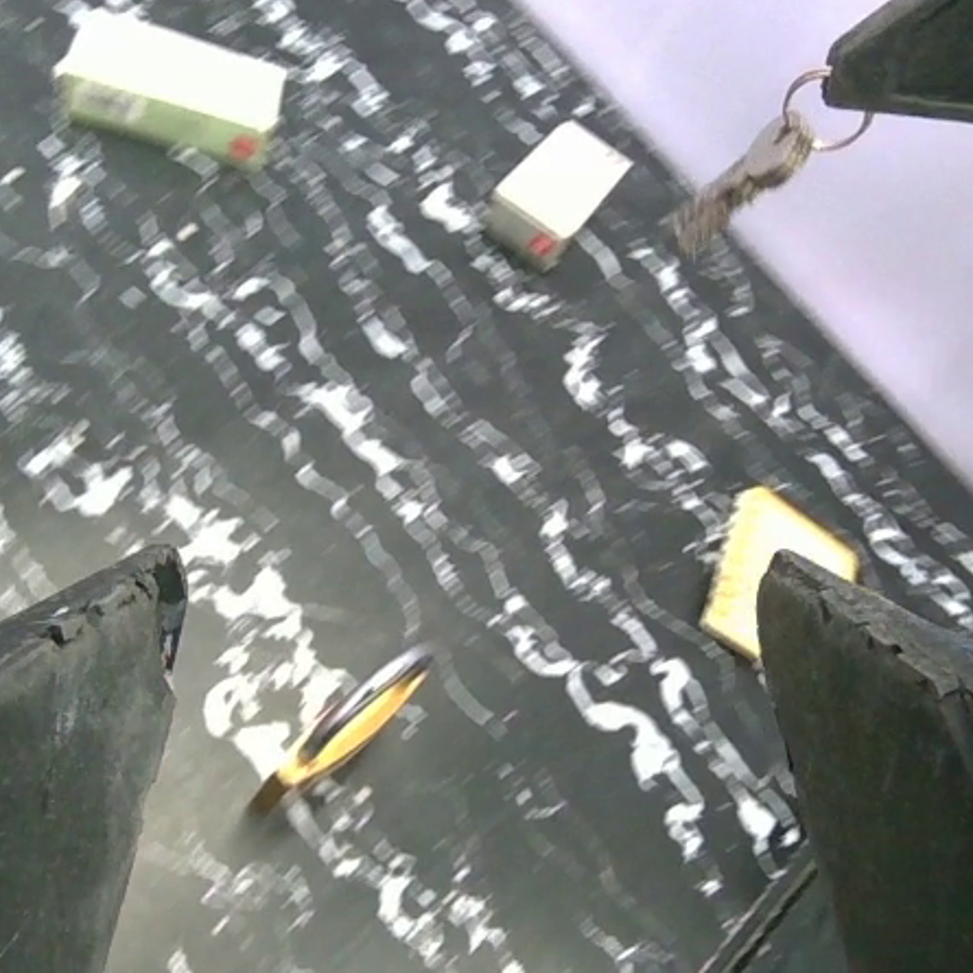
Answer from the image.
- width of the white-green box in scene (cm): 6.6
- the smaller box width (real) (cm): 5.8
